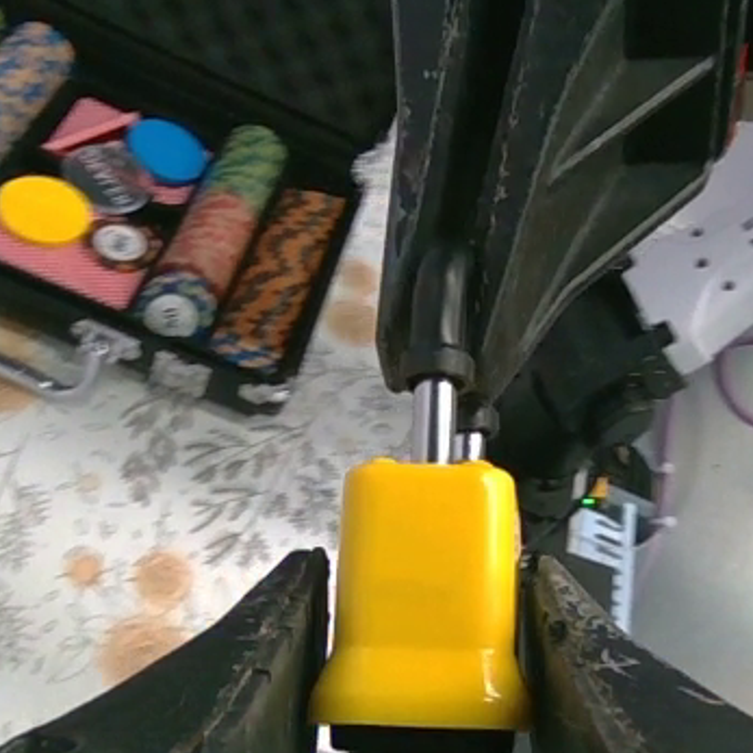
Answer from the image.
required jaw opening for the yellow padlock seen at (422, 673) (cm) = 2
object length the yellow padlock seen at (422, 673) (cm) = 3
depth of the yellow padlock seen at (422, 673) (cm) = 11
